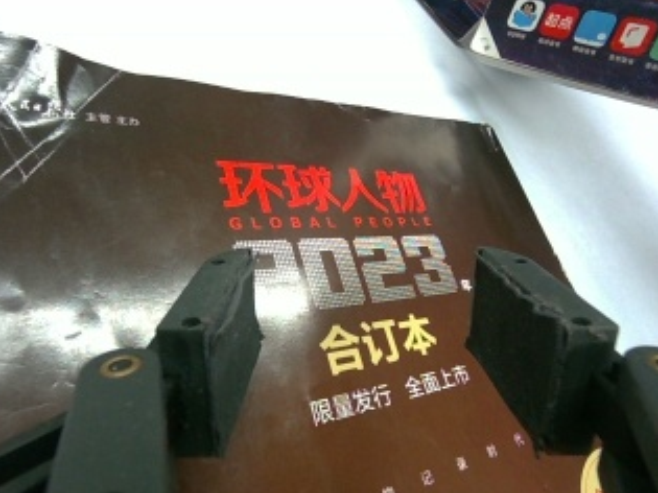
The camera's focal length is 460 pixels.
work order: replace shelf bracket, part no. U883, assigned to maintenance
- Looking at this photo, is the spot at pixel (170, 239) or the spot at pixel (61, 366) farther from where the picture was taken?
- Ranking the spot at pixel (170, 239) and the spot at pixel (61, 366) by depth, the farther comes out as the spot at pixel (170, 239).
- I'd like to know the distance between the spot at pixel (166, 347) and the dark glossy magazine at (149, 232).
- The real-world distance between the spot at pixel (166, 347) and the dark glossy magazine at (149, 232) is approximately 5.6 centimeters.
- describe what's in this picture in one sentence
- a dark brown glossy magazine with red, silver and yellow chinese cover text lies between two black gripper fingers, with part of another dark printed item showing at the top right.
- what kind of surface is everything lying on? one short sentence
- it's all lying on a plain white surface.
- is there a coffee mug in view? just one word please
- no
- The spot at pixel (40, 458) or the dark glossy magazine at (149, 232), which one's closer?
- Comparing the dark glossy magazine at (149, 232) with the spot at pixel (40, 458), the nearer to the camera is the spot at pixel (40, 458).
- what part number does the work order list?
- part no. U883
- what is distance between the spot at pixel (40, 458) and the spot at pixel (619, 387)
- The spot at pixel (40, 458) and the spot at pixel (619, 387) are 8.0 centimeters apart.
